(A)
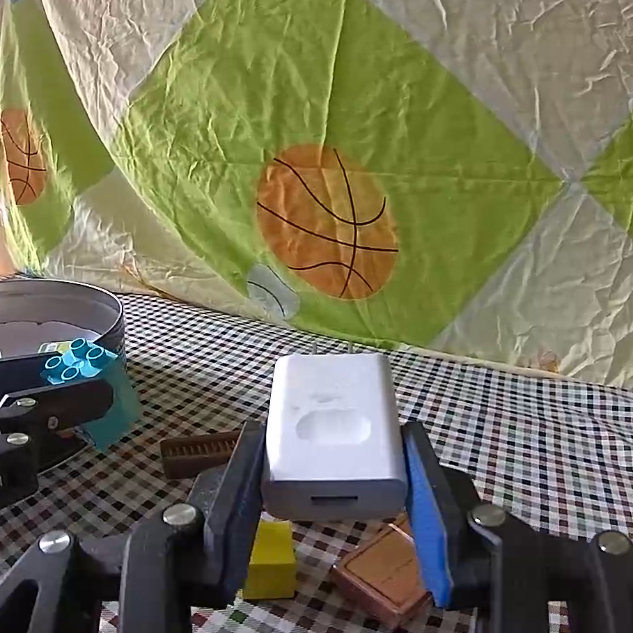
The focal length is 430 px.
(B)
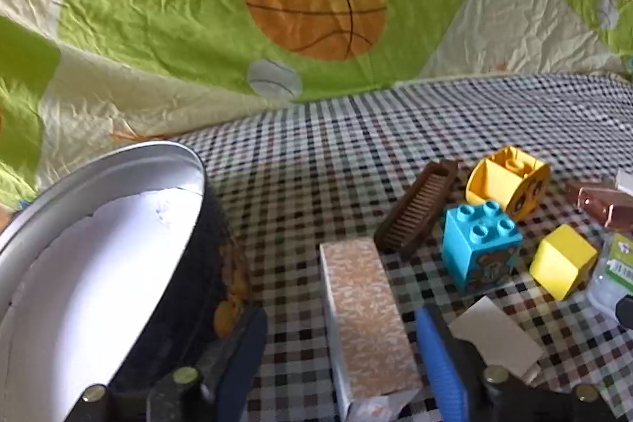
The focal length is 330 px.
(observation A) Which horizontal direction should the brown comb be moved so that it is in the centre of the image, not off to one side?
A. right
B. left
A. right
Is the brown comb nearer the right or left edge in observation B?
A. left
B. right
B. right
